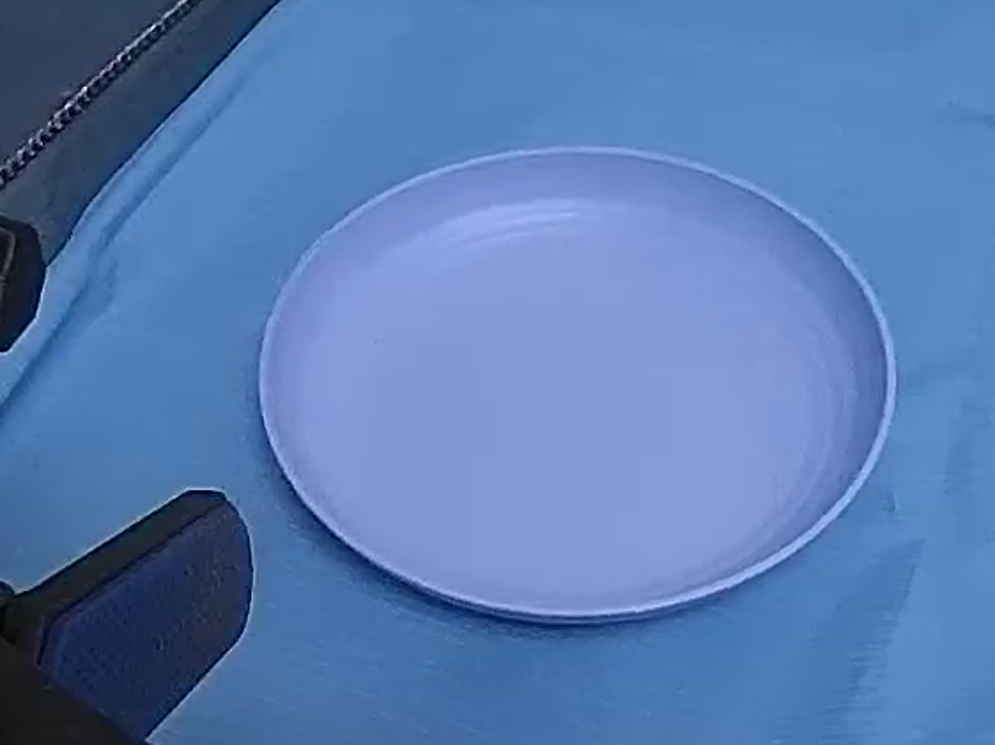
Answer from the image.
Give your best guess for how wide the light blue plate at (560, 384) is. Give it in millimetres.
199 millimetres.
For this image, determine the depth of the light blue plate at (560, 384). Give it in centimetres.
43 centimetres.
